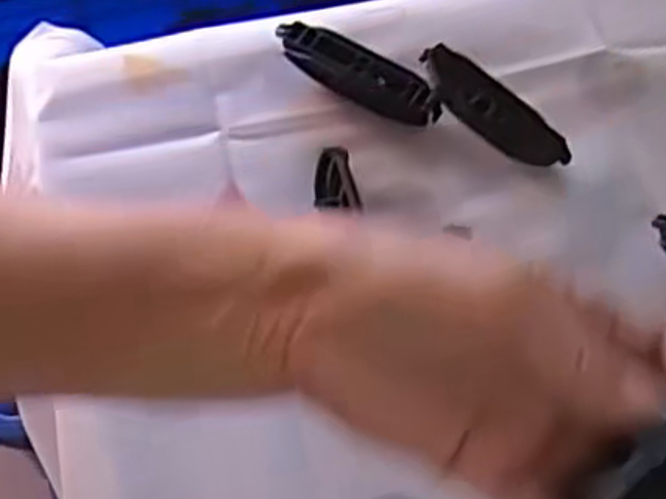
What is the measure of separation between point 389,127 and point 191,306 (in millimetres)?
176

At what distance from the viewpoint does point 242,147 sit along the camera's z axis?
17.06 inches

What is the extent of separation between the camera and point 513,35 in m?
0.458

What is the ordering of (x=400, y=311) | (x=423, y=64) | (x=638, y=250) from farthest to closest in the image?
(x=423, y=64), (x=638, y=250), (x=400, y=311)

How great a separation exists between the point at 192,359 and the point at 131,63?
0.668 ft

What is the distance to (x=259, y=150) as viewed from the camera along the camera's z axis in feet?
1.424

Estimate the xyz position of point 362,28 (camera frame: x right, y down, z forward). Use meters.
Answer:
(0.014, -0.103, 0.456)

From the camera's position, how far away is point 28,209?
0.295 meters

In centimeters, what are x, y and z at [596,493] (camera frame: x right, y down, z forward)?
(7.6, 7.0, 26.5)

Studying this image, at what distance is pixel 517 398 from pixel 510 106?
0.184 meters

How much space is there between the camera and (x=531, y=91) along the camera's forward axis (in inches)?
17.51

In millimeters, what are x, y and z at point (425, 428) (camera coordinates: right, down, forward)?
(28, 55, 288)

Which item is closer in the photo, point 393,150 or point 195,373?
point 195,373

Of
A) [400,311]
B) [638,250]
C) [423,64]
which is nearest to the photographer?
[400,311]

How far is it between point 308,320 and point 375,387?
29 millimetres

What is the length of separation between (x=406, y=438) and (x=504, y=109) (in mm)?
191

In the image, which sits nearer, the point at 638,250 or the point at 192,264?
the point at 192,264

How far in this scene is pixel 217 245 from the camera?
0.942ft

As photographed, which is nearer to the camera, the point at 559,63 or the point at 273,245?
the point at 273,245

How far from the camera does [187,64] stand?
1.474ft

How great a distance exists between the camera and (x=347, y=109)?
438 mm

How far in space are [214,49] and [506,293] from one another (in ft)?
0.769

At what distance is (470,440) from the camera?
0.944 ft
